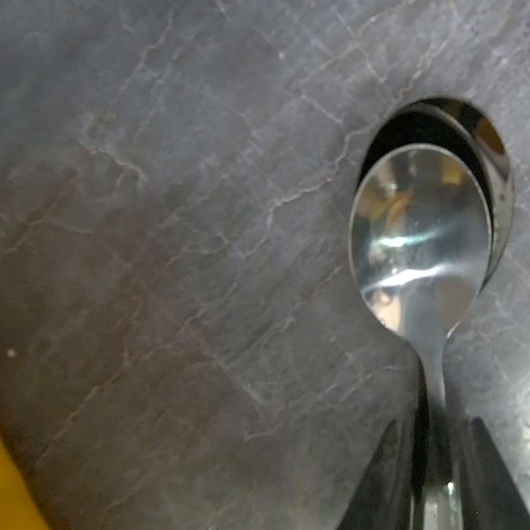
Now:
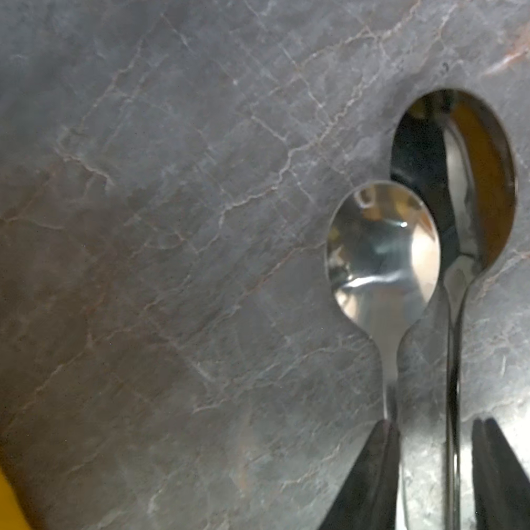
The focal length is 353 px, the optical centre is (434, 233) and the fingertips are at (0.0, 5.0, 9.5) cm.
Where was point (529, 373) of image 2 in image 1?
out of view
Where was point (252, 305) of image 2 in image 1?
[308, 316]
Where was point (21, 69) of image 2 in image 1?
[39, 48]
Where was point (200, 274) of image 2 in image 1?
[247, 282]
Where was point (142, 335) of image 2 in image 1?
[184, 352]
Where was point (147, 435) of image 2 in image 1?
[194, 466]
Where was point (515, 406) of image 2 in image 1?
out of view
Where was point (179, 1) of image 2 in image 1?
out of view
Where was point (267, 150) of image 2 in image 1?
[320, 134]
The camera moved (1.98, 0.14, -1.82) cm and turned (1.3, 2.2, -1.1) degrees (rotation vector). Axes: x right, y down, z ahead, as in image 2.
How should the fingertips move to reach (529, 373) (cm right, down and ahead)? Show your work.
In image 1: out of view, so can't triangulate
Depth by eye ≈ 12.0 cm
Right of the camera ≈ 3.2 cm
Down from the camera ≈ 4.4 cm
Offset = (right, down, depth) − fingertips = (3.2, 4.4, 12.0) − (0.0, 5.0, 9.5) = (3.2, -0.6, 2.5) cm
Would the fingertips close on that exact spot? no
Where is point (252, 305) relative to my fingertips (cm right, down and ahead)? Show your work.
In image 1: (308, 316)
Lens distortion: small
Corrected for the turn = (308, 316) rotated by (-1.3, -2.2, 1.1) degrees = (290, 323)
Shift in x = 290 − 252 = 38 px
Pixels from centre = 290 − 434 = -144 px
Depth = (focal length × move right − pixels from centre × move ahead) ÷ shift = (353 × 1.98 − (-144) × (-1.82)) ÷ 38 = (698.94 − 262.08) ÷ 38 = 436.86 ÷ 38 = 11.5 cm
Right of the camera = (x − centre x) × depth ÷ focal length = (252 − 434) × 11.5 ÷ 353 = -5.9 cm
Down from the camera = (y − centre y) × depth ÷ focal length = (305 − 233) × 11.5 ÷ 353 = 2.3 cm
Offset = (right, down, depth) − fingertips = (-5.9, 2.3, 11.5) − (0.0, 5.0, 9.5) = (-5.9, -2.7, 2.0) cm
Would the fingertips close on that exact spot? no
